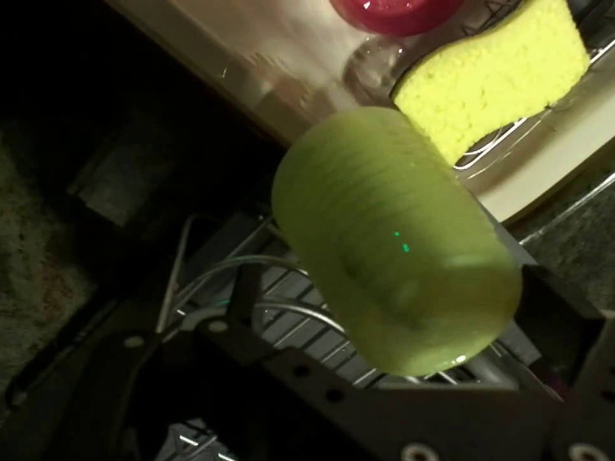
Measured from the camera, the farther of the point at (x=342, y=365) and the point at (x=480, y=306) is the point at (x=342, y=365).
Of the two, the point at (x=552, y=63) and the point at (x=391, y=363), the farther is the point at (x=552, y=63).
The estimated distance from the point at (x=480, y=306) to the point at (x=581, y=198) is 215 millimeters.
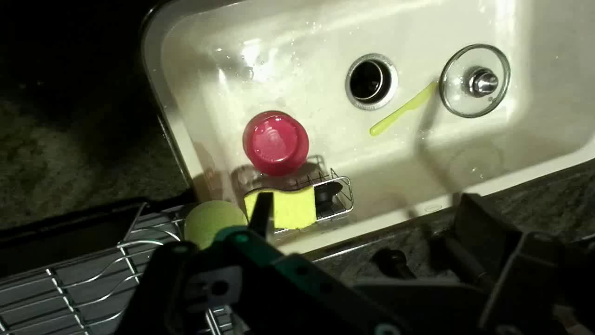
Measured from the camera, the farther of the point at (x=551, y=18) and the point at (x=273, y=258) is the point at (x=551, y=18).
Of the two, the point at (x=142, y=257) and the point at (x=189, y=61), the farther is the point at (x=189, y=61).
The estimated distance from the point at (x=189, y=61) to the point at (x=368, y=164) is 396 millimeters.
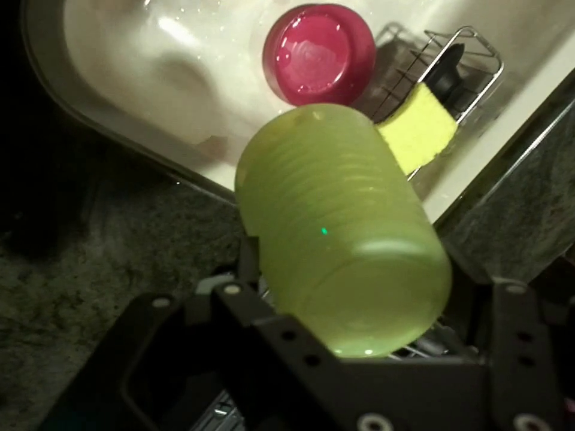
Measured from the camera, the farther of the point at (x=192, y=385) and the point at (x=289, y=352) is the point at (x=192, y=385).
Of the two, the point at (x=221, y=386) and the point at (x=542, y=384), the farther is the point at (x=221, y=386).
The estimated distance from the point at (x=169, y=20) to the point at (x=329, y=169) is 409 millimeters.
